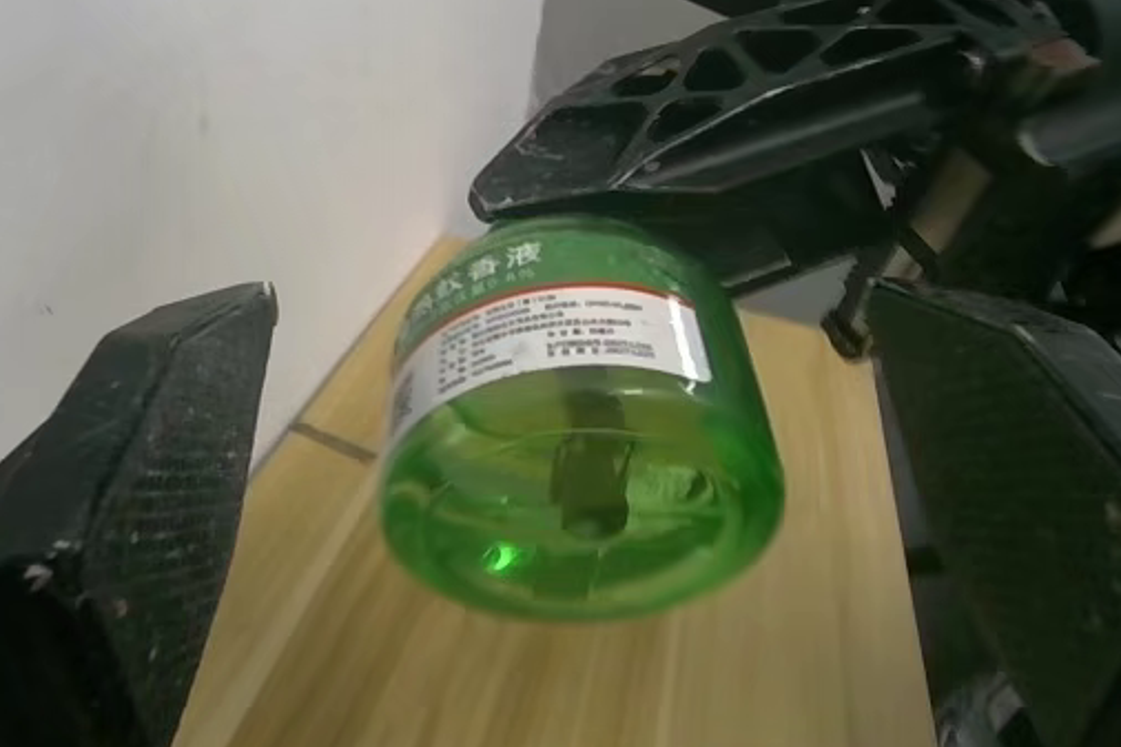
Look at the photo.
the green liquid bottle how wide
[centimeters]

~4.4cm

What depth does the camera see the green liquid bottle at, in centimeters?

~10.0cm

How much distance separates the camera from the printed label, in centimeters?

~9.8cm

